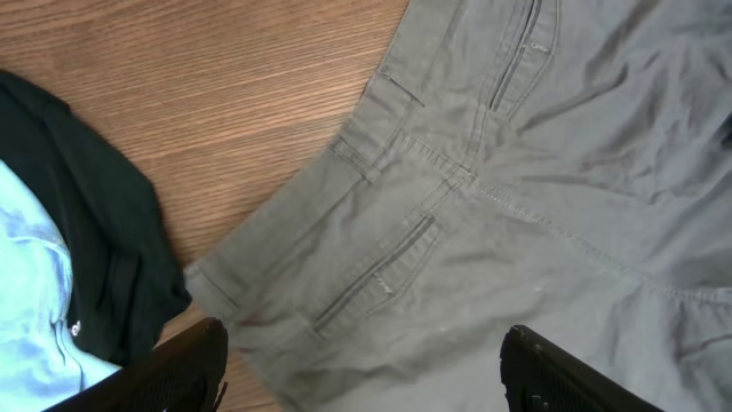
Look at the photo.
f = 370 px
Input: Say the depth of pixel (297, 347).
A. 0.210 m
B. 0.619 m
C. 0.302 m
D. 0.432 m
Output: C
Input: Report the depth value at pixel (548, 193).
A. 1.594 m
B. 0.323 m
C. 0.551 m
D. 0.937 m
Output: B
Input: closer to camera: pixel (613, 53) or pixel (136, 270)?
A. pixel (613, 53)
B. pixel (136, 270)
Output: B
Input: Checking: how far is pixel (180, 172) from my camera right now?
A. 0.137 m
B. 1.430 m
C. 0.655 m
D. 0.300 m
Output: D
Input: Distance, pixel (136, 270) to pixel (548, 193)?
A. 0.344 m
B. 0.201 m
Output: A
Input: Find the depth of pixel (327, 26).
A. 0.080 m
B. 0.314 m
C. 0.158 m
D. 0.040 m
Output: B
